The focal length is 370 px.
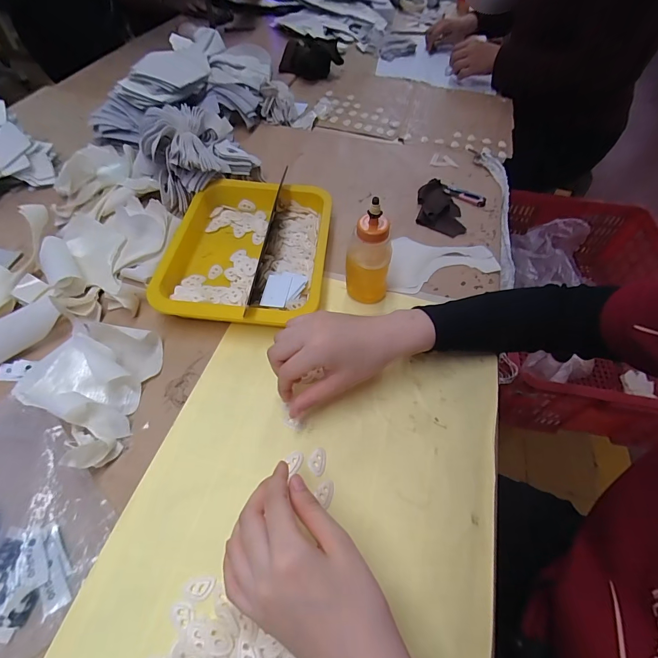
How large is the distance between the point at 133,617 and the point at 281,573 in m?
0.159

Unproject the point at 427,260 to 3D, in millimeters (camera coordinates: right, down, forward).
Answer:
(136, -95, 509)

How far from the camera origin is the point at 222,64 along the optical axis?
665 millimetres

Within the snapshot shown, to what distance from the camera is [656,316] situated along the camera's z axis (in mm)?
316

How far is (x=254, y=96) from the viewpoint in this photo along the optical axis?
68.5 cm

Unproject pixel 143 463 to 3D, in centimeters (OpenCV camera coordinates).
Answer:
(-17.4, 12.6, 34.5)

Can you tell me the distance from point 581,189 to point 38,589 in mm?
1403

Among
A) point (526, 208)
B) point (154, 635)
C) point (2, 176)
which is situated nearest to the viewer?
point (154, 635)

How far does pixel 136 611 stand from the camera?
0.932ft

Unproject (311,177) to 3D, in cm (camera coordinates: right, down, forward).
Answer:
(-2.9, -25.0, 60.5)

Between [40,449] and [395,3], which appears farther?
[395,3]

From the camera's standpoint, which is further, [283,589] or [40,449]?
[40,449]

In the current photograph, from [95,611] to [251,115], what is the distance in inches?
28.42

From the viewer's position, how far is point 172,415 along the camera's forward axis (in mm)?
375

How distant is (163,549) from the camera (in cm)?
30.7

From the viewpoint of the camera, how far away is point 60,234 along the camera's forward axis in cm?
52.7

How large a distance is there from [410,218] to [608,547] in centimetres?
45.1

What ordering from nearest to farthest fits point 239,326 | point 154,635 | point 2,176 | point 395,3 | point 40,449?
point 154,635 → point 40,449 → point 239,326 → point 2,176 → point 395,3

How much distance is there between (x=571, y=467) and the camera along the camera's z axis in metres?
1.086

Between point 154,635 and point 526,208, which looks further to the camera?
point 526,208

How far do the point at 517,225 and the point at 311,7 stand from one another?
95.4 cm

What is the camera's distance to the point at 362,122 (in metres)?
0.789

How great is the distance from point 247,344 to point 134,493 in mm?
176
